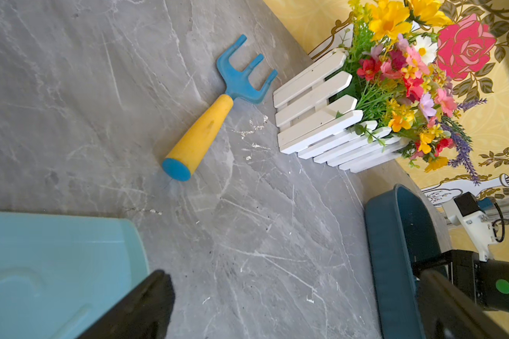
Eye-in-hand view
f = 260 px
> can u tell if the dark teal storage box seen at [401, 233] is left or right of gripper
[a] right
[b] left
[a]
> By how much should the gripper move forward to bring its tips level with the yellow handle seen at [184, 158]?
[a] 0.037 m
[b] 0.067 m
[c] 0.120 m
[d] 0.021 m
[c]
> How far should you strafe to line up with the yellow handle?
[a] 0.087 m right
[b] 0.087 m left
[b]
> Along the gripper's forward direction, how far do the fingertips have left to the dark teal storage box?
[a] 0.087 m
[b] 0.134 m
[c] 0.206 m
[c]
